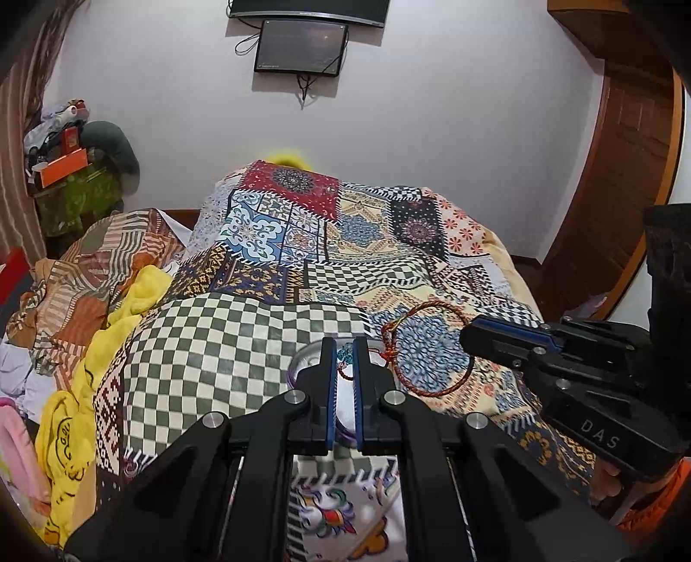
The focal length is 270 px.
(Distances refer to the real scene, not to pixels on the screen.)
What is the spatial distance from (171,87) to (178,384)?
1.469m

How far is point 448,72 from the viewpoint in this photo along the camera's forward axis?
1011 millimetres

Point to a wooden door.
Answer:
(622, 173)

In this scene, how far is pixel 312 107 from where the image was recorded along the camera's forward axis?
1100 mm

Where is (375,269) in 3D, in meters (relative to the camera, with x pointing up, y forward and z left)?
(0.015, 0.438, -0.048)

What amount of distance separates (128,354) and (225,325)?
4.87 inches

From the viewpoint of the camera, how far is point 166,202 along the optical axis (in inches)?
49.50

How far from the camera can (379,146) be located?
1270mm

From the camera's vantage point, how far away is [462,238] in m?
0.653

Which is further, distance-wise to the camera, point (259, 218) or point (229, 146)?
point (229, 146)

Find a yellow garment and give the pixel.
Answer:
(108, 346)

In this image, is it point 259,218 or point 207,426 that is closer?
point 207,426

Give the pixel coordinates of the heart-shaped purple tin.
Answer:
[302,361]

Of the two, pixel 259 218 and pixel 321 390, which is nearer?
pixel 321 390

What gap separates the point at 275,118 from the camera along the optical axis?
1107 mm

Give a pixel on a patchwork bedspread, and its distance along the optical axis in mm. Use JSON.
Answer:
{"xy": [242, 346], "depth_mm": 237}

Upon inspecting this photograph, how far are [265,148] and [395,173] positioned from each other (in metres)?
0.715

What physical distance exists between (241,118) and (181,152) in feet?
1.252

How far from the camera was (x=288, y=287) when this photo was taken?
35.4cm

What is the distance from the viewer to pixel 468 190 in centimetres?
148.0

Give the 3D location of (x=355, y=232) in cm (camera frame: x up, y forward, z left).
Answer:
(10.5, 60.4, -2.2)
